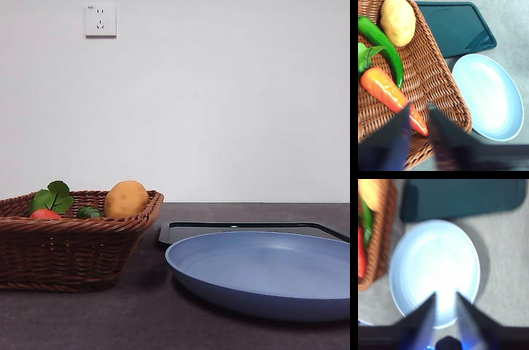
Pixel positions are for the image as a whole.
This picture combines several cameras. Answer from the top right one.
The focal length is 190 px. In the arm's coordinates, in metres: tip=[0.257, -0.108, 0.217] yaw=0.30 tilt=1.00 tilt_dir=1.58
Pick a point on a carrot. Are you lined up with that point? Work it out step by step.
Carrot: at (387, 89)
Going straight down, the gripper lands at: (362, 160)
Error right in the picture: about 0.014 m
Error up in the picture: about 0.091 m
Picture right, in the arm's axes = (cos(yaw), sin(yaw)) = (cos(0.30), sin(0.30)) = (0.955, 0.296)
Picture up, in the arm's axes = (-sin(yaw), cos(yaw)) = (-0.296, 0.955)
Move = error right * picture right + error up * picture up = 0.014 * (0.955, 0.296) + 0.091 * (-0.296, 0.955) = (-0.014, 0.091) m
New position = tip + move = (0.257, -0.108) + (-0.014, 0.091) = (0.243, -0.017) m
Distance to move = sqrt((-0.014)^2 + 0.091^2) = 0.092 m
Lined up (within 0.02 m)? 0.092 >= 0.02, so no
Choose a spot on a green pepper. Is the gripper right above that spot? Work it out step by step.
Green pepper: at (392, 56)
Going straight down, the gripper lands at: (362, 160)
Error right in the picture: about 0.017 m
Error up in the picture: about 0.160 m
Picture right, in the arm's axes = (cos(yaw), sin(yaw)) = (cos(0.30), sin(0.30)) = (0.955, 0.296)
Picture up, in the arm's axes = (-sin(yaw), cos(yaw)) = (-0.296, 0.955)
Move = error right * picture right + error up * picture up = 0.017 * (0.955, 0.296) + 0.160 * (-0.296, 0.955) = (-0.031, 0.158) m
New position = tip + move = (0.257, -0.108) + (-0.031, 0.158) = (0.226, 0.050) m
Distance to move = sqrt((-0.031)^2 + 0.158^2) = 0.161 m
Lined up (within 0.02 m)? 0.161 >= 0.02, so no
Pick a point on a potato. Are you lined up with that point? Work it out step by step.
Potato: at (398, 18)
Going straight down, the gripper lands at: (362, 160)
Error right in the picture: about 0.014 m
Error up in the picture: about 0.213 m
Picture right, in the arm's axes = (cos(yaw), sin(yaw)) = (cos(0.30), sin(0.30)) = (0.955, 0.296)
Picture up, in the arm's axes = (-sin(yaw), cos(yaw)) = (-0.296, 0.955)
Move = error right * picture right + error up * picture up = 0.014 * (0.955, 0.296) + 0.213 * (-0.296, 0.955) = (-0.050, 0.208) m
New position = tip + move = (0.257, -0.108) + (-0.050, 0.208) = (0.207, 0.100) m
Distance to move = sqrt((-0.050)^2 + 0.208^2) = 0.214 m
Lined up (within 0.02 m)? 0.214 >= 0.02, so no
